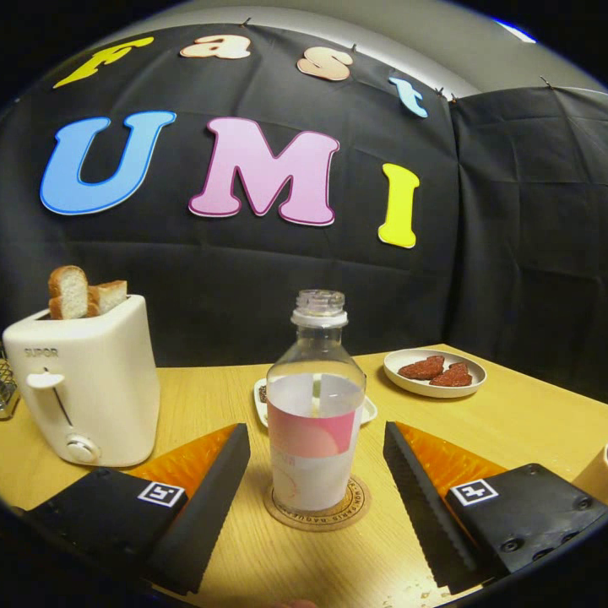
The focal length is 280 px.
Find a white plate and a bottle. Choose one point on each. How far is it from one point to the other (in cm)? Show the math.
White plate: at (410, 355), depth ≈ 59.2 cm
Bottle: at (317, 381), depth ≈ 14.4 cm
Offset across the image ≈ 20.8 cm
Depth offset = 59.2 − 14.4 = 44.8 cm
Straight-line distance = √(offset across the image² + depth offset²) = √(20.8² + 44.8²) = 49.4 cm
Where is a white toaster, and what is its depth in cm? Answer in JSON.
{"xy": [106, 351], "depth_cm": 16.2}
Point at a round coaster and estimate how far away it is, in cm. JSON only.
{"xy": [324, 520], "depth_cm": 16.2}
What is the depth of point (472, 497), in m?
0.058
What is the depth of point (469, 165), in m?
0.960
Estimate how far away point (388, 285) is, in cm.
81.5
